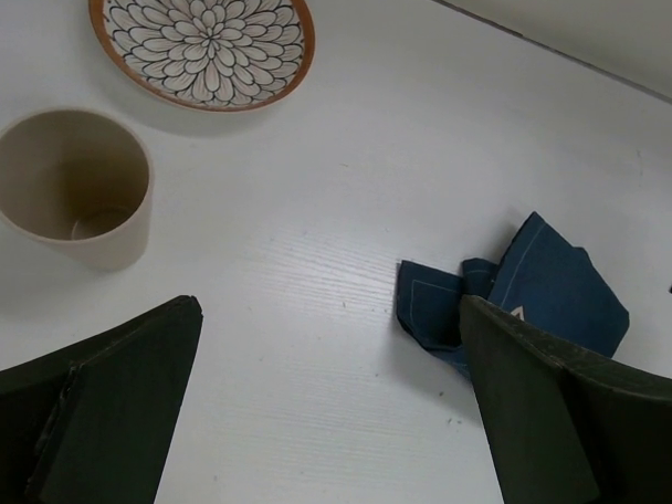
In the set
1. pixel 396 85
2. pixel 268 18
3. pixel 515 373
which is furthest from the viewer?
pixel 396 85

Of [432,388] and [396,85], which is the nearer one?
[432,388]

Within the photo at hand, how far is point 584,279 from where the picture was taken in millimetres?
488

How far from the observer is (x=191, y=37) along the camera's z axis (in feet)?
1.447

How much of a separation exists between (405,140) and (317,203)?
0.135m

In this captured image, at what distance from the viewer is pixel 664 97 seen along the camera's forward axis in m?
0.669

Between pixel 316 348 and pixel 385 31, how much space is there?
38.6 centimetres

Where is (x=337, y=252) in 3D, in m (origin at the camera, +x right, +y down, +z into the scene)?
(0.002, 0.001, 0.429)

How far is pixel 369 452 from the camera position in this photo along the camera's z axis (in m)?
0.389

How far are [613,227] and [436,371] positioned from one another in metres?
0.333

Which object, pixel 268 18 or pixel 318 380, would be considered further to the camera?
pixel 268 18

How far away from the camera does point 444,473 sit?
404mm

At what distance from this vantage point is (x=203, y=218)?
1.307ft

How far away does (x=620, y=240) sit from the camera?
1.819ft

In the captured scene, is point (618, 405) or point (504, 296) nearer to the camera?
point (618, 405)

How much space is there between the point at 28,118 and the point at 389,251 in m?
0.313

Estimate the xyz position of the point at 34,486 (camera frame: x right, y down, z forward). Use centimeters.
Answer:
(-5.0, 3.9, 7.2)

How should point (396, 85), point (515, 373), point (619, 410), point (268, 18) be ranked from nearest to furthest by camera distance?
point (619, 410) < point (515, 373) < point (268, 18) < point (396, 85)

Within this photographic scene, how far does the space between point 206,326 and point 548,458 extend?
32.9cm

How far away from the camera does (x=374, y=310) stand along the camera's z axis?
0.425 m

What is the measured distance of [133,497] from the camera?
10.3 centimetres

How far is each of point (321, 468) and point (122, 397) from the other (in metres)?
0.318

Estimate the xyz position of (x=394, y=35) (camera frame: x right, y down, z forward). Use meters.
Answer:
(0.071, -0.264, 0.526)
